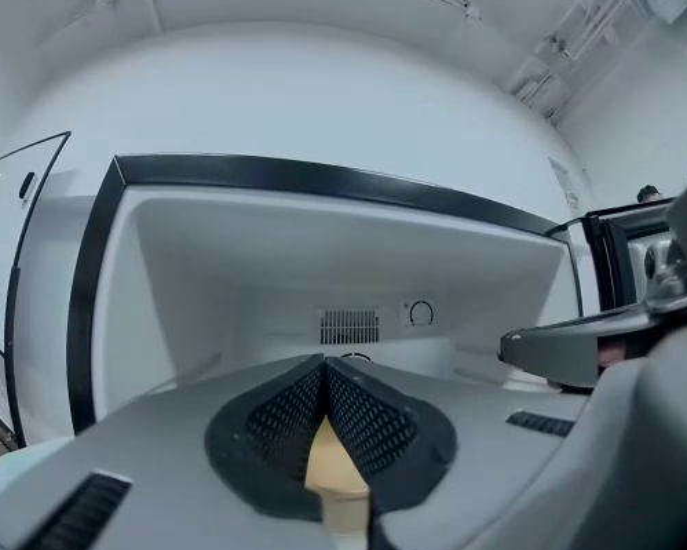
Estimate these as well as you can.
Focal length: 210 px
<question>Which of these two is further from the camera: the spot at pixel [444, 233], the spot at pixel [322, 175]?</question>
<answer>The more distant is the spot at pixel [444, 233].</answer>
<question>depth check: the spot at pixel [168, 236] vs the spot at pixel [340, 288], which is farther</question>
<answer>That's the spot at pixel [340, 288].</answer>
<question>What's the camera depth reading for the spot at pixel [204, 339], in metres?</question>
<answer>Close to 0.181 metres.</answer>
